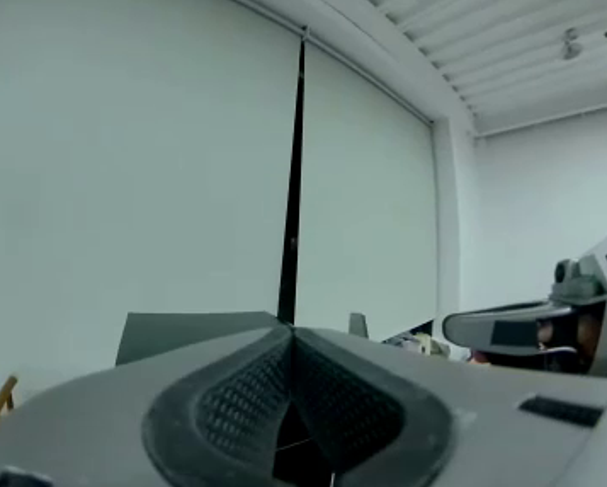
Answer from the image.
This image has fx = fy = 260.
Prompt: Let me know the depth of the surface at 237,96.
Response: Roughly 1.07 metres.

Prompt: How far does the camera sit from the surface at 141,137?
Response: Roughly 0.82 metres.

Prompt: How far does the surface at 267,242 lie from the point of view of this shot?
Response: Roughly 1.20 metres.

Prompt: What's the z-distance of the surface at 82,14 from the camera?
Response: Roughly 0.57 metres.

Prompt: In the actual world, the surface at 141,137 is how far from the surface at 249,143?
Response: Roughly 0.48 metres.

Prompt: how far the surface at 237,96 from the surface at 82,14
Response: Roughly 0.80 metres.

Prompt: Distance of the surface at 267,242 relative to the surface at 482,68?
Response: Roughly 2.63 metres.

